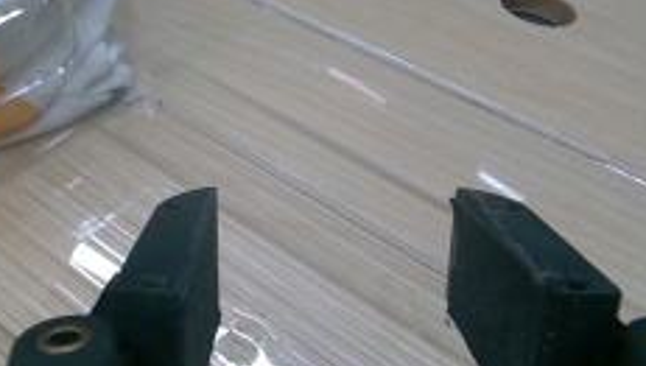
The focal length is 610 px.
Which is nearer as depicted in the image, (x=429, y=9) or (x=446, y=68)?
(x=446, y=68)

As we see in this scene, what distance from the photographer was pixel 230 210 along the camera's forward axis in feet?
0.823

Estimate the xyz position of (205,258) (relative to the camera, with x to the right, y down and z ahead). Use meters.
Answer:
(-0.017, 0.011, 0.088)

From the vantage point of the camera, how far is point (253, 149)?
279 mm

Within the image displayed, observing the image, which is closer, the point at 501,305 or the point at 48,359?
the point at 48,359

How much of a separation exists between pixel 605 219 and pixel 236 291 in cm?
16.6

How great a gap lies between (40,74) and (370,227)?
154 mm

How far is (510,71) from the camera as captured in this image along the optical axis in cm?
35.0

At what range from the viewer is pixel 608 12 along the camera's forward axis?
16.25 inches

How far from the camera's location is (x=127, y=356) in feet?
0.232

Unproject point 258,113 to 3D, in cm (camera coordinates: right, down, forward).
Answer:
(-3.2, -3.4, 29.8)

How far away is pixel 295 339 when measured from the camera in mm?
213

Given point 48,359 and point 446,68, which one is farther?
point 446,68

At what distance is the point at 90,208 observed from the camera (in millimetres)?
243

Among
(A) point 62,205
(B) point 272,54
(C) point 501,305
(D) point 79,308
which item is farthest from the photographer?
(B) point 272,54

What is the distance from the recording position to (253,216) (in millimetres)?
251

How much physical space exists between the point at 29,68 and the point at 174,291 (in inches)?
8.36

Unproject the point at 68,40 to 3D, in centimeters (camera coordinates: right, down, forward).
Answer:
(-10.9, -6.1, 25.4)

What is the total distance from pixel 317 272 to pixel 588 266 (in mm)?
161

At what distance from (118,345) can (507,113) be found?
0.935 ft

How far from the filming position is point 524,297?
79mm

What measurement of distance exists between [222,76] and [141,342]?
0.841 ft

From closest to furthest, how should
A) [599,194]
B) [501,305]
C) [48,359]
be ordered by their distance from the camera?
[48,359], [501,305], [599,194]
